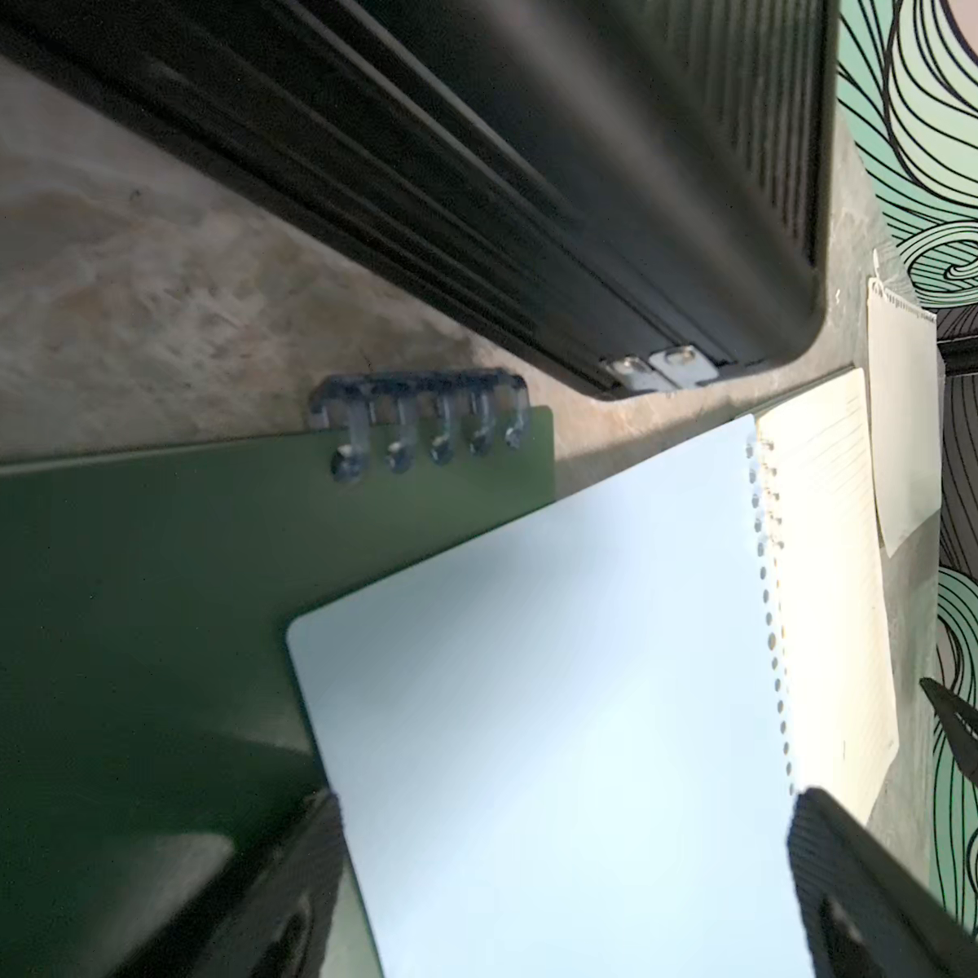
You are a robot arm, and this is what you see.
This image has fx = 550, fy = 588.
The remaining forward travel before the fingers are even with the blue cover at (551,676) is 4 cm.
